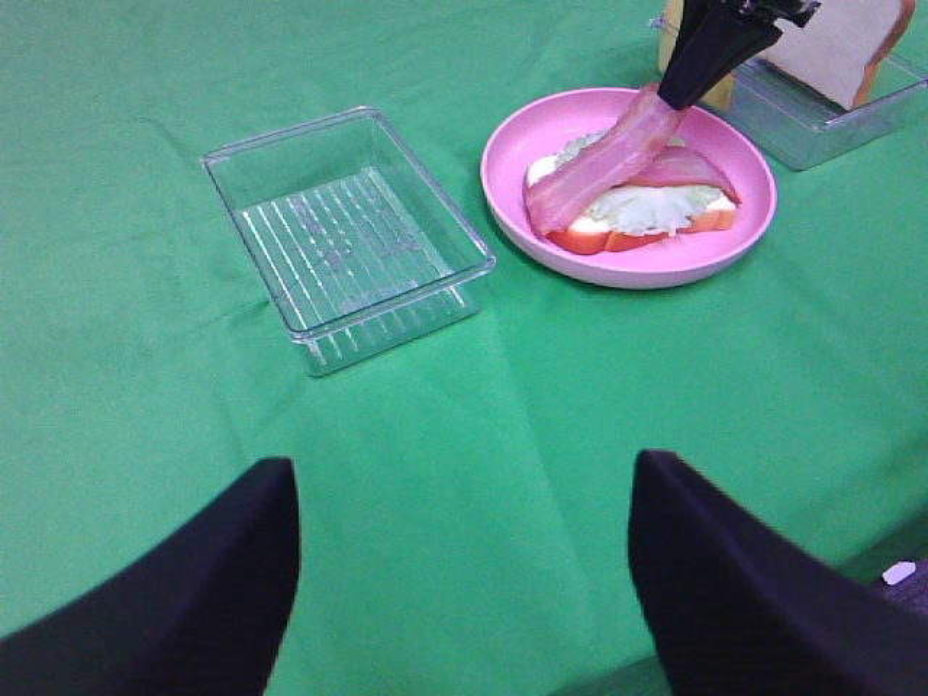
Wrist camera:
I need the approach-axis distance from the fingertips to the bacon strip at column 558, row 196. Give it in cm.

40.3

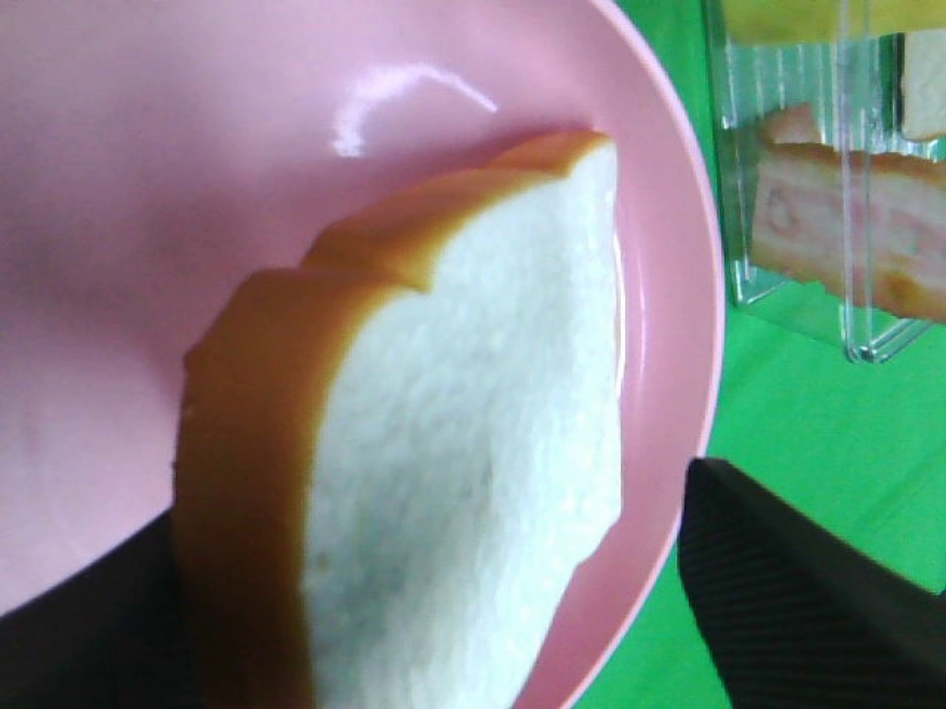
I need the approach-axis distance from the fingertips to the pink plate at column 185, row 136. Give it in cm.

4.0

